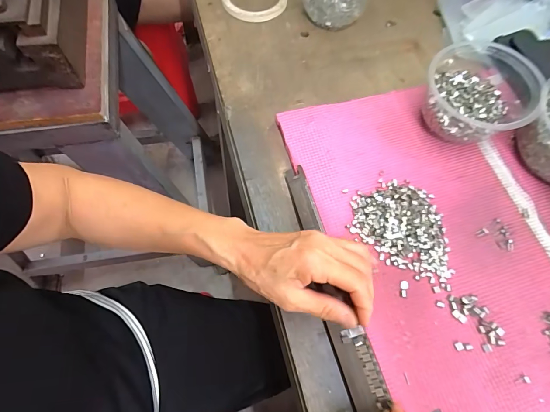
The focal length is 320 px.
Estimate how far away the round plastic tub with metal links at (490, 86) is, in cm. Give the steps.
Edges: (425, 92), (541, 92)
Real span ≈ 13.3 cm
Span in the image = 541 - 425 = 116 px
Depth = focal length * real span / span in the image = 320 * 13.3 / 116 = 36.7 cm
